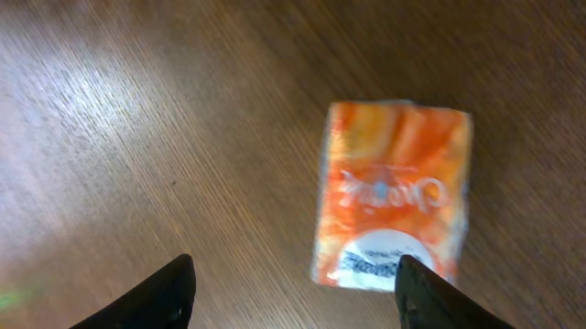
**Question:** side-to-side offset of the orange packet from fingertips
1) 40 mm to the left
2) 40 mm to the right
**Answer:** 2

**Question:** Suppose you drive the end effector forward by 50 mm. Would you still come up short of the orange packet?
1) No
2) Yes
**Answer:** 1

